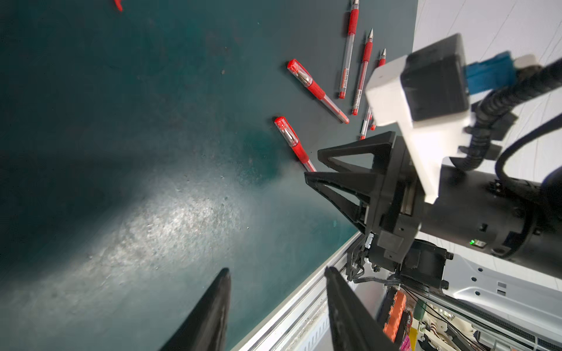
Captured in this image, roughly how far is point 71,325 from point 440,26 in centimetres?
85.3

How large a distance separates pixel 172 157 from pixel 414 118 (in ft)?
0.47

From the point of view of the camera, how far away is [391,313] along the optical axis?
652mm

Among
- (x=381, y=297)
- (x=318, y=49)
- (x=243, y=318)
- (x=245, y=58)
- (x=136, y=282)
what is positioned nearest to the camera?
(x=136, y=282)

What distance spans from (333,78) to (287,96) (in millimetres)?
101

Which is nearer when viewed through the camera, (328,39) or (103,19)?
(103,19)

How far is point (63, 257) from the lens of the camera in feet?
0.33

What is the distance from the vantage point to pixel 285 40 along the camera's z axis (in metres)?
0.19

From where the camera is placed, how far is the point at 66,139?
0.09m

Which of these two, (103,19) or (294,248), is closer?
(103,19)

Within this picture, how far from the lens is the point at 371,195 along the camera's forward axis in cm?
16.6

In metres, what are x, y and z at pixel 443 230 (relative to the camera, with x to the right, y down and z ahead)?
(0.131, 0.045, 0.156)

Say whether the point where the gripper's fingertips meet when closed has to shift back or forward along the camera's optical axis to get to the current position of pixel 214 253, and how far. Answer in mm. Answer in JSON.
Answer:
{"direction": "forward", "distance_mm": 69}

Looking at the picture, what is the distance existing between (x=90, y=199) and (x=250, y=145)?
0.361 feet

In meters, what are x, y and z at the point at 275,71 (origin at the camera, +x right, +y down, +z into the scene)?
(-0.003, -0.088, 0.188)

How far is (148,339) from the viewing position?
13.5 centimetres

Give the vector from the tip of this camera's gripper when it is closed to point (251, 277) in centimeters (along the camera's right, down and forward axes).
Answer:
(-2.7, 5.2, 10.6)

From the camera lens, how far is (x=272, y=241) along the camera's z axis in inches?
8.52

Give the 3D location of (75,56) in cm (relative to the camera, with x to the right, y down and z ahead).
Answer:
(-9.6, -5.0, 9.2)

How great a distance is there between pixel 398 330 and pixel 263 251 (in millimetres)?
702

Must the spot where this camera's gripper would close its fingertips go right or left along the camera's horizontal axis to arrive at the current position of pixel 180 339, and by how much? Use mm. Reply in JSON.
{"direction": "left", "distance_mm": 29}

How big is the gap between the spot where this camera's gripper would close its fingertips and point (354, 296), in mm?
36

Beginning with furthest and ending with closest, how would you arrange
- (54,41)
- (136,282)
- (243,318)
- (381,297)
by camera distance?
(381,297) > (243,318) > (136,282) > (54,41)

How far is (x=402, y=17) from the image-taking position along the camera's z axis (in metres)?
0.45

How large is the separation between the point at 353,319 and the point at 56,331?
0.482ft

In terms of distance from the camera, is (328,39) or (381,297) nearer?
(328,39)

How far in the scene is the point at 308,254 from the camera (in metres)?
0.28
